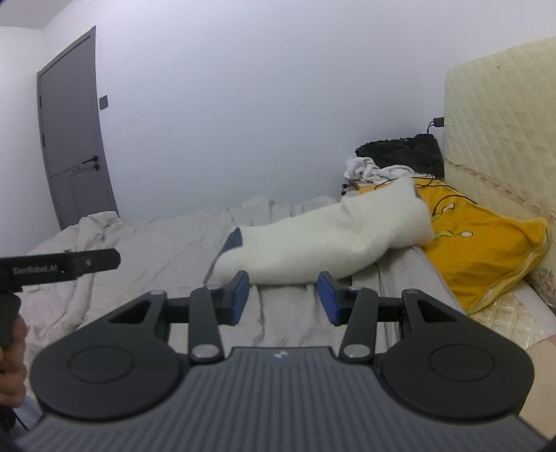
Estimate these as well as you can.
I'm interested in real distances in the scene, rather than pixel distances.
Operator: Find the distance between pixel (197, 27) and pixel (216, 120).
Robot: 23.1 inches
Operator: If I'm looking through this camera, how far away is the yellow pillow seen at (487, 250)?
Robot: 13.4 inches
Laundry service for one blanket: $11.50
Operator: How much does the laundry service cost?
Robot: The laundry service costs $11.50.
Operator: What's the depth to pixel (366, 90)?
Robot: 43.6 inches
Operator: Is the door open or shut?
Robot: The door is shut.
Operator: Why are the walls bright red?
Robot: The walls aren't red; they are white.
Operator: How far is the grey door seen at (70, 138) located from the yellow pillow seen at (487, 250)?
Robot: 96.1 inches
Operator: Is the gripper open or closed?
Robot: It is open.
